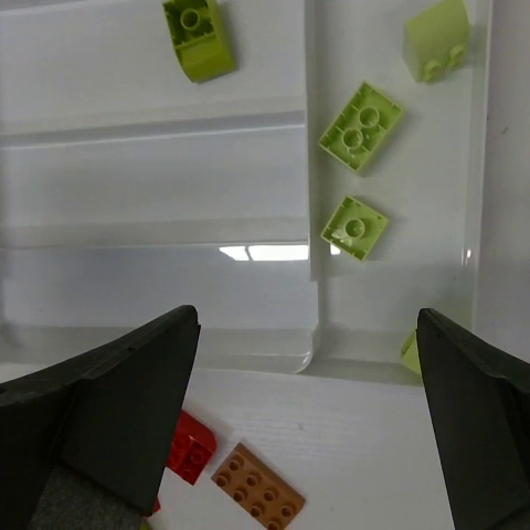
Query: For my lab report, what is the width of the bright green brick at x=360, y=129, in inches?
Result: roughly 1.2 inches
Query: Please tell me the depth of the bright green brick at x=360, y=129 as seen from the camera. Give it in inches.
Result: 10.6 inches from the camera.
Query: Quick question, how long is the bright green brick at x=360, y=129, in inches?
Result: It comes to about 1.9 inches.
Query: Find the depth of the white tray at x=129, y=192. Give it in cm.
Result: The camera is 31.7 centimeters from the white tray at x=129, y=192.
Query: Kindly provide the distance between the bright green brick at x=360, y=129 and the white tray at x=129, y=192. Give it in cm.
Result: Just about 17.5 centimeters.
